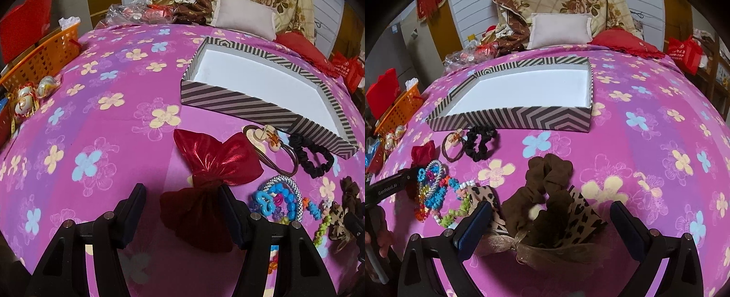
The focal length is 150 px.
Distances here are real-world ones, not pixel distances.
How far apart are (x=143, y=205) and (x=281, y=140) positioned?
0.542 ft

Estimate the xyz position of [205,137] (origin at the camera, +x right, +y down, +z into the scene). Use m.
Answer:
(0.020, -0.009, 0.130)

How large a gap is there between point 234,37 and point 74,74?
19.86 inches

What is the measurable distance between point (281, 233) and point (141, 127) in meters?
0.16

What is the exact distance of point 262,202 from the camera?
3.94 inches

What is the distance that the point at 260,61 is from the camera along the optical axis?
0.892 ft

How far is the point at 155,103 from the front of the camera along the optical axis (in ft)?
0.60

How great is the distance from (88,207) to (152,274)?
0.272 feet

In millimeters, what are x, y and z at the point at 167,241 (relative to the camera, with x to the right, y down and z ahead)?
(-12, 74, 102)

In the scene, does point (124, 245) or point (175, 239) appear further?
point (175, 239)

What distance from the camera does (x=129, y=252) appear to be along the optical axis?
0.309ft

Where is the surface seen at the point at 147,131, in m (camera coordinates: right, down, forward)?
(-0.038, -0.018, 0.159)

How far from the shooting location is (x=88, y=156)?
141 millimetres

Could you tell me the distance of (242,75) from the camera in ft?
0.76

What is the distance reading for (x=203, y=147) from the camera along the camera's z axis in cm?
12.6

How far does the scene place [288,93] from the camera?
0.22m

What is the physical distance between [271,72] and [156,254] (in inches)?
14.70

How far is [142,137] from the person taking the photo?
15.5 centimetres

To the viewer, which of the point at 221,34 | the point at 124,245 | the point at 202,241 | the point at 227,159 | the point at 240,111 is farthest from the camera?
the point at 221,34

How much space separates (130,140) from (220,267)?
0.492ft

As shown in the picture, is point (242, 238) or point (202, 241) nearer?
point (242, 238)

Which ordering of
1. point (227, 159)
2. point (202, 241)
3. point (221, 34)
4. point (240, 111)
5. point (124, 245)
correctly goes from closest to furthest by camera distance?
1. point (124, 245)
2. point (202, 241)
3. point (227, 159)
4. point (240, 111)
5. point (221, 34)

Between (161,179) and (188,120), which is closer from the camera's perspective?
(161,179)
